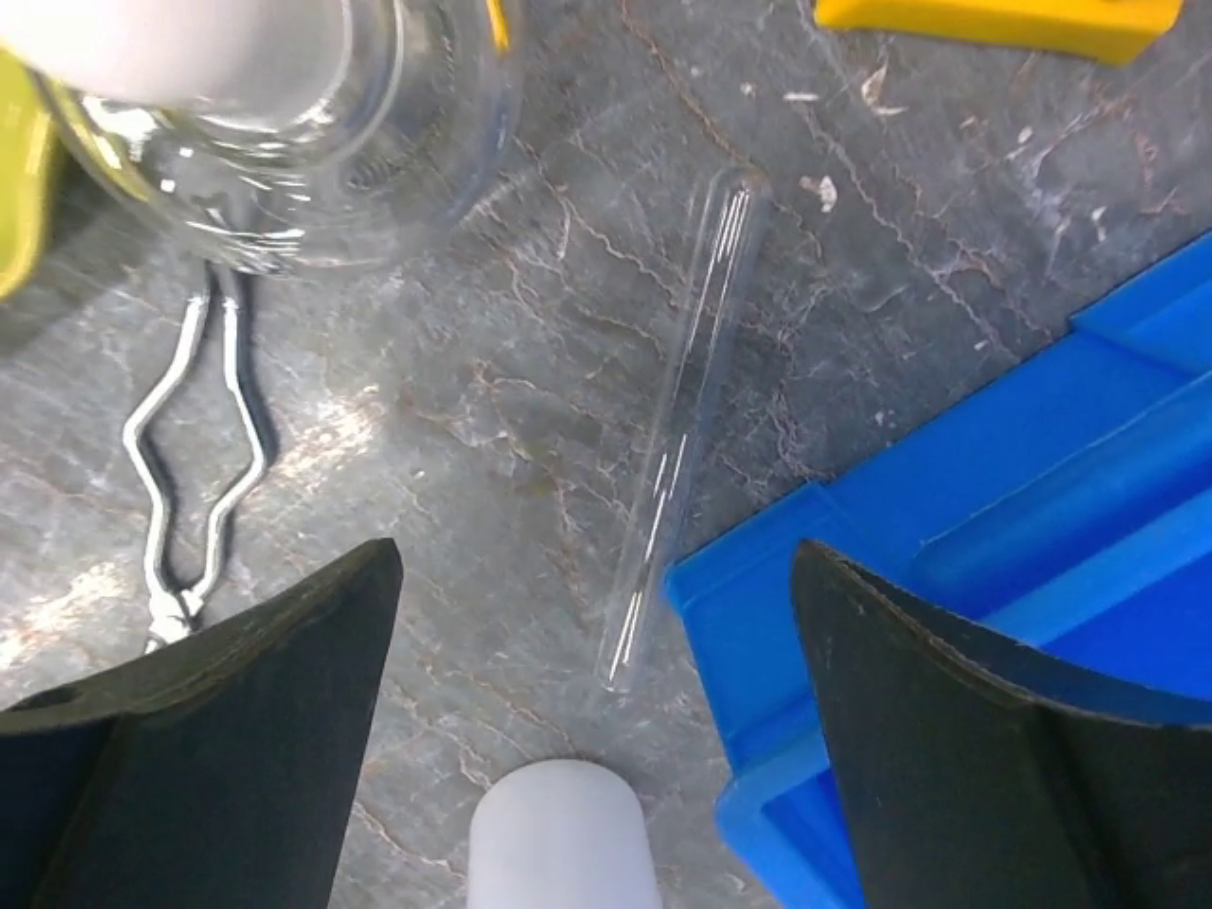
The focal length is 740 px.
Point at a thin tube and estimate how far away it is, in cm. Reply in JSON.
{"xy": [730, 228], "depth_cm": 18.2}
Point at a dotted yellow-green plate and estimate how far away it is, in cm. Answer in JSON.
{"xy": [27, 241], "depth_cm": 14.3}
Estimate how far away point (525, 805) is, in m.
0.230
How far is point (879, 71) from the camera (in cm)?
17.2
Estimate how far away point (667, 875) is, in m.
0.276
